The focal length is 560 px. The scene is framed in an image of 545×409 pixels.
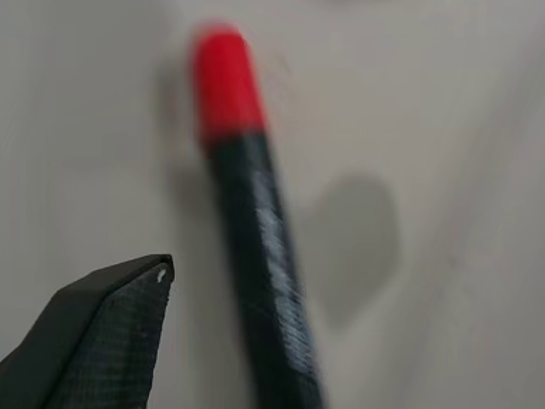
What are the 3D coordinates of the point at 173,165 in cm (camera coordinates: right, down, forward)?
(-2.6, -1.0, 15.2)

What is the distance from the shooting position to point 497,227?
0.150 metres

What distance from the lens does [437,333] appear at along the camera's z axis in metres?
0.142

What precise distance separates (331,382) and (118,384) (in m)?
0.073

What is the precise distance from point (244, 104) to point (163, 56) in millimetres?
30

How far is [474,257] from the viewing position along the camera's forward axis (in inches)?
5.82

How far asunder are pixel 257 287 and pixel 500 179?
75mm

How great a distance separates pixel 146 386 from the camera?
0.089 m

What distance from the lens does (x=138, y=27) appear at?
16.4cm

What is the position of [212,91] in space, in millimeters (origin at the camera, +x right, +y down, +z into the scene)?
(-15, -29, 149)

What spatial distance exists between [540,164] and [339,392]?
0.282 feet

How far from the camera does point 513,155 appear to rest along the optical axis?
0.156m

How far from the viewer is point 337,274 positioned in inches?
5.73

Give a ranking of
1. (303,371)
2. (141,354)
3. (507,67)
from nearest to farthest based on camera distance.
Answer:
(141,354)
(303,371)
(507,67)

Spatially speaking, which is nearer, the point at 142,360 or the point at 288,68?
the point at 142,360

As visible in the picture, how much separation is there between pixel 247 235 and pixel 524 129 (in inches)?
3.40

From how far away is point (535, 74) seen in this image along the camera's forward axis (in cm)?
16.2

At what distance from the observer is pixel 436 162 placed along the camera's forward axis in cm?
15.5

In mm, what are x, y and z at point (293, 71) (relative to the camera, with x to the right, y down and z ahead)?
(6, -37, 160)

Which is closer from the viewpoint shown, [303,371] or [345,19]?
[303,371]

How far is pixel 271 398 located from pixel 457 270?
0.195ft

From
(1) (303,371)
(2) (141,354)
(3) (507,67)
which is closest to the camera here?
(2) (141,354)
